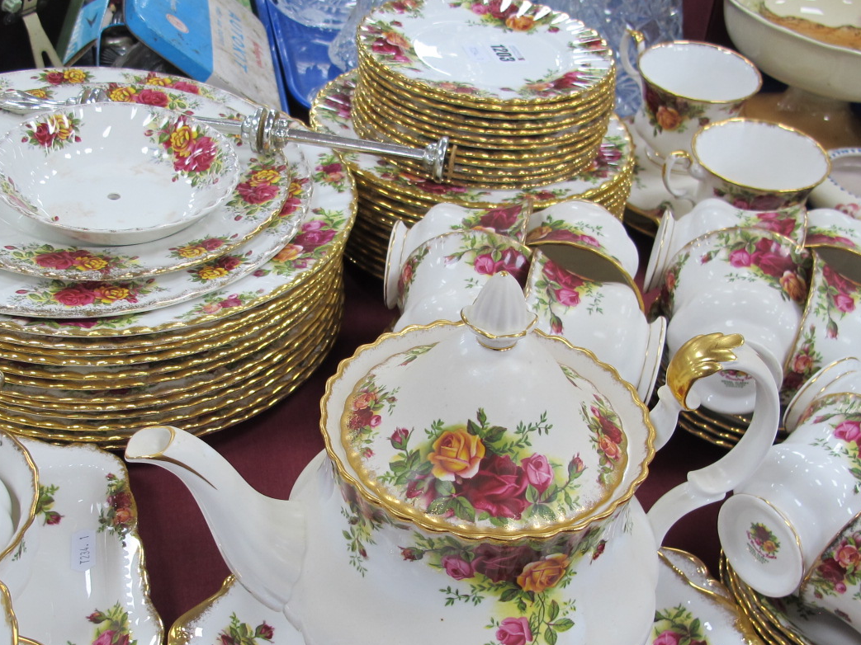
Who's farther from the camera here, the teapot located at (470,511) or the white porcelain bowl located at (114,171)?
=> The white porcelain bowl is more distant.
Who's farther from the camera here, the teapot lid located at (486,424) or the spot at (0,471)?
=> The spot at (0,471) is more distant.
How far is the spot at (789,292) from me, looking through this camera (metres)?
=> Somewhere near 0.551 metres.
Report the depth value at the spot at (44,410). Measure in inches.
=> Its depth is about 21.7 inches.
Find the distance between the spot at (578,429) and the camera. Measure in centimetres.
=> Approximately 40.4 centimetres.
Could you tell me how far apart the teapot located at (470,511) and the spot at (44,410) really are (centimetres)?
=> They're about 25.0 centimetres apart.
